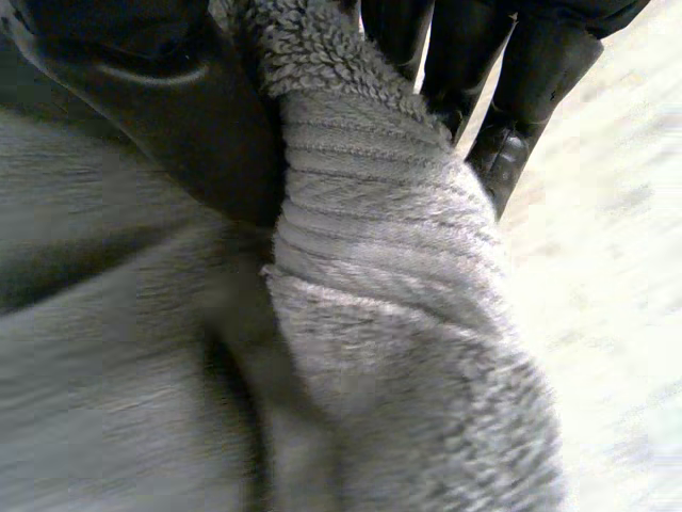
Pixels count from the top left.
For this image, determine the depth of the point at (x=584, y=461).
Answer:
Along the camera's viewing axis, the point at (x=584, y=461) is 473 mm out.
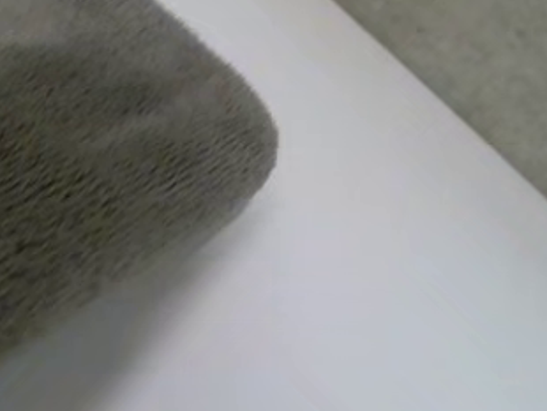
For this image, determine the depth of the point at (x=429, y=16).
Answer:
Along the camera's viewing axis, the point at (x=429, y=16) is 627 mm out.
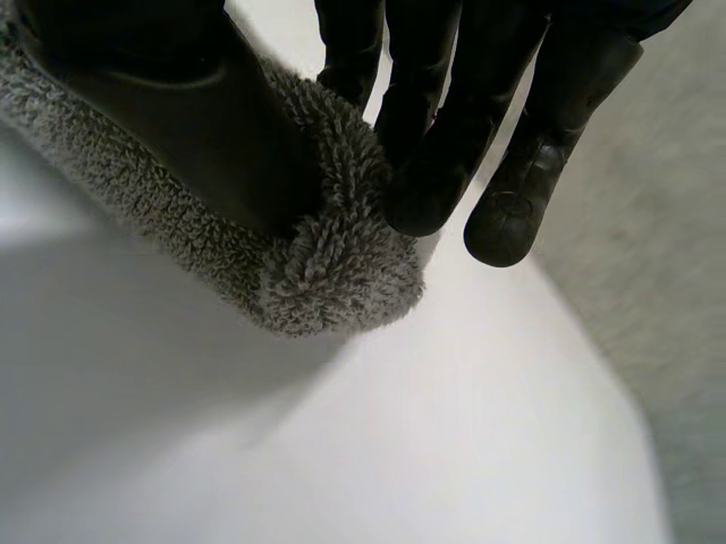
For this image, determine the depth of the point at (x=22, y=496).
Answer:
Along the camera's viewing axis, the point at (x=22, y=496) is 105 mm out.
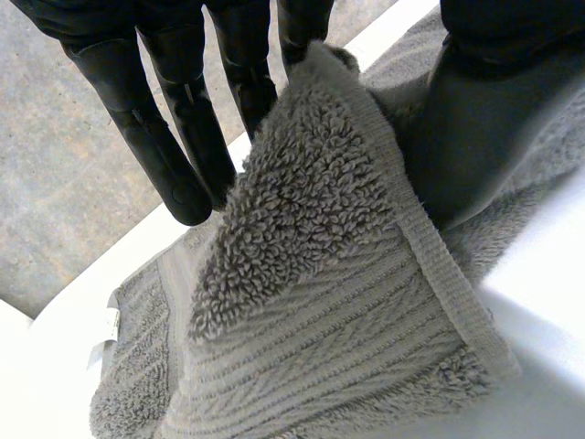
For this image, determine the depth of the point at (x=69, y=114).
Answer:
Along the camera's viewing axis, the point at (x=69, y=114) is 546 mm out.
